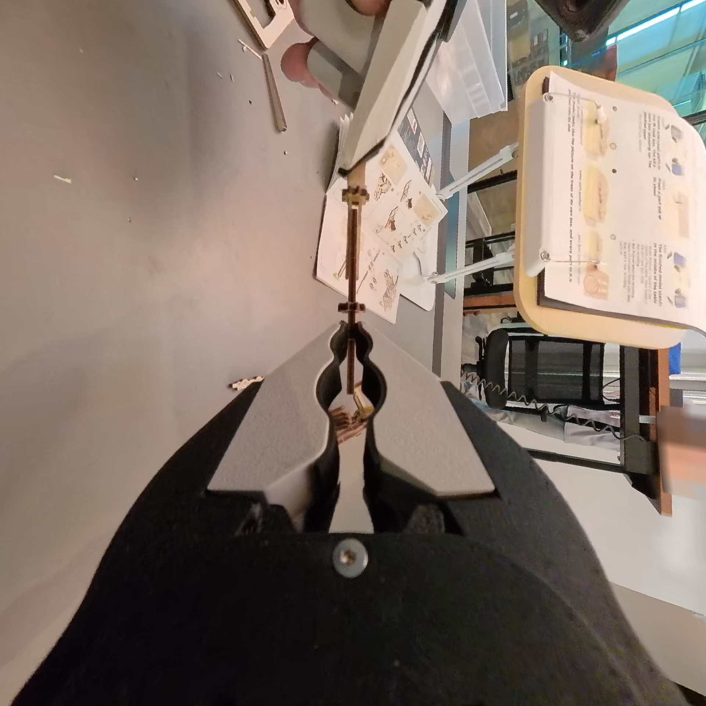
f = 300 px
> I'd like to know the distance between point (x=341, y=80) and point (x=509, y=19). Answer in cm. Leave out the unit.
579
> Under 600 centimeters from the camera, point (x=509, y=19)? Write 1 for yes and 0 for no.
1
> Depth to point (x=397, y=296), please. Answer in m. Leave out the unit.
0.41
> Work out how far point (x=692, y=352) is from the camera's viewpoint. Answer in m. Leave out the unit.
3.16
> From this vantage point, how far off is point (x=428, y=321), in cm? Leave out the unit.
52
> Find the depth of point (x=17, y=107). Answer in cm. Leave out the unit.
13
